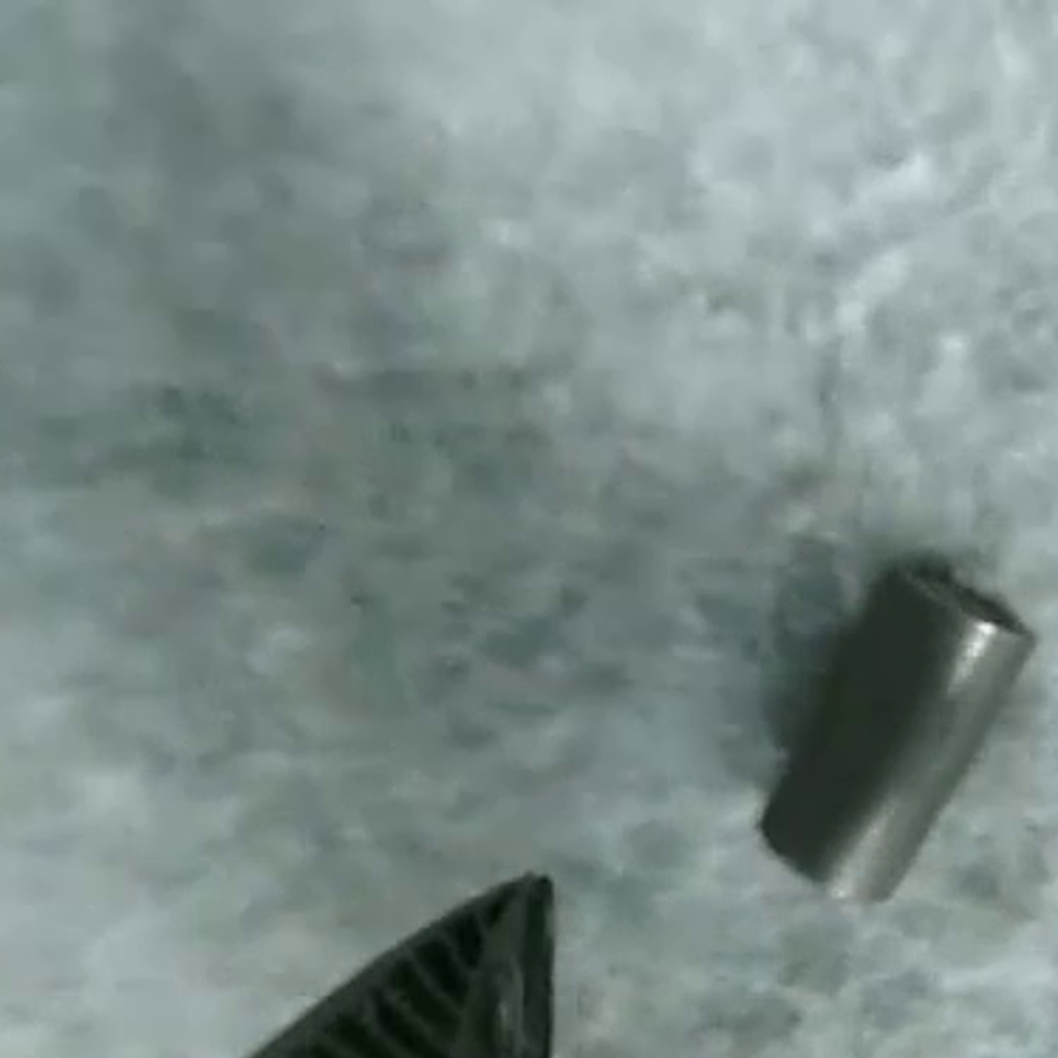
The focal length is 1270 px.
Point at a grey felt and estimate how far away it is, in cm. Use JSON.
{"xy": [323, 451], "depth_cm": 15.8}
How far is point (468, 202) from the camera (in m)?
0.15
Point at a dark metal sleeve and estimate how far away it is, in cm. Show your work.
Pixel: (926, 666)
Endpoints: (822, 695), (964, 771)
Span in the image = √((964 − 822)² + (771 − 695)²) = 161 px
Actual span ≈ 1.7 cm
Distance from the camera = focal length × actual span / span in the image = 1270 × 1.7 / 161 = 13.4 cm
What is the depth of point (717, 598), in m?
0.15
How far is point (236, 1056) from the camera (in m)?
0.17
